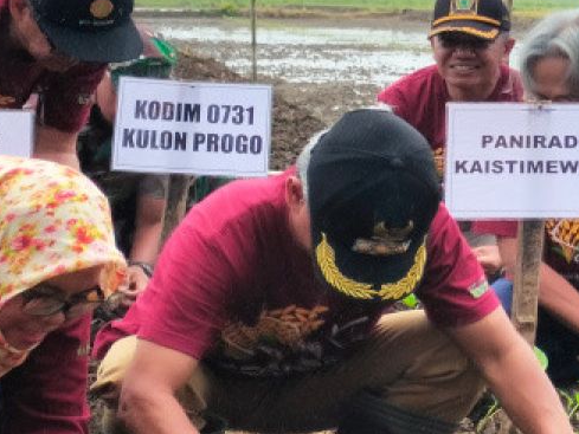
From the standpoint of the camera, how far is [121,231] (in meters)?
5.77

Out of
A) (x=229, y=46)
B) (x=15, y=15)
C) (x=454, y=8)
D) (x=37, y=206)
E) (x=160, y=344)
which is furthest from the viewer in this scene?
(x=229, y=46)

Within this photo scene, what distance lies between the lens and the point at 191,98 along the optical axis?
16.6 ft

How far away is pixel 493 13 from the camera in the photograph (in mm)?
5224

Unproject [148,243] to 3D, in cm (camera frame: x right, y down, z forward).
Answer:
(-48, 9, 558)

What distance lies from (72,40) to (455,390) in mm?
1167

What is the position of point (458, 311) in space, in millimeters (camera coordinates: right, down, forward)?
(349, 195, 3345)

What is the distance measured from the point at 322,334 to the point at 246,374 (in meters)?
0.22

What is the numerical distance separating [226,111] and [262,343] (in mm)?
1671

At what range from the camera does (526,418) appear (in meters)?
3.30

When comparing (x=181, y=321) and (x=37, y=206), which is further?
(x=181, y=321)

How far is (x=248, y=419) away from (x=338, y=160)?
0.99 m

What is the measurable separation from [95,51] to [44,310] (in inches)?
43.6

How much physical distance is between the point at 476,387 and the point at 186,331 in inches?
28.4

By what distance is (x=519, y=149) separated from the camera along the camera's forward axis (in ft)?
13.4

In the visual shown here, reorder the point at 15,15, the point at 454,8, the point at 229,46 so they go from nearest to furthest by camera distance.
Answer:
the point at 15,15 < the point at 454,8 < the point at 229,46

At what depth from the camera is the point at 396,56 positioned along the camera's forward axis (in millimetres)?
24040

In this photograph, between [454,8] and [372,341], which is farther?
[454,8]

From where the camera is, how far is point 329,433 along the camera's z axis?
14.7ft

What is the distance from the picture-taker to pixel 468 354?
3.42 metres

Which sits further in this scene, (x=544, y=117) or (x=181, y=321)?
(x=544, y=117)

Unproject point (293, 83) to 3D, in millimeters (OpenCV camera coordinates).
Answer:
(38, -1443, 17525)

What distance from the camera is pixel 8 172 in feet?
8.79
